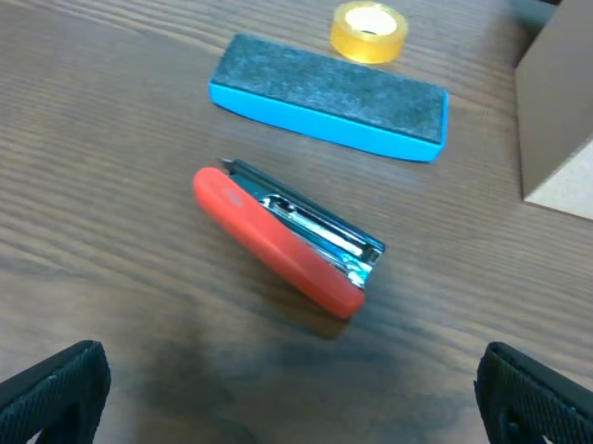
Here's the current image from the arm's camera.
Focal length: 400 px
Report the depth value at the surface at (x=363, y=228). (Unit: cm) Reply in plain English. The surface at (x=363, y=228) appears at a camera distance of 22.6 centimeters.
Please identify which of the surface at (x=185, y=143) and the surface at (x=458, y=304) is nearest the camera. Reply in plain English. Out of the surface at (x=185, y=143) and the surface at (x=458, y=304), closest to the camera is the surface at (x=458, y=304).
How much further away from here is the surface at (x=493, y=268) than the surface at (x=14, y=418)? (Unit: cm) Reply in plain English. In this image, the surface at (x=493, y=268) is behind the surface at (x=14, y=418) by roughly 15.9 centimeters.
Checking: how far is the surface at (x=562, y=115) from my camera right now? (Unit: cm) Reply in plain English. In camera coordinates, the surface at (x=562, y=115) has a depth of 23.2 centimeters.
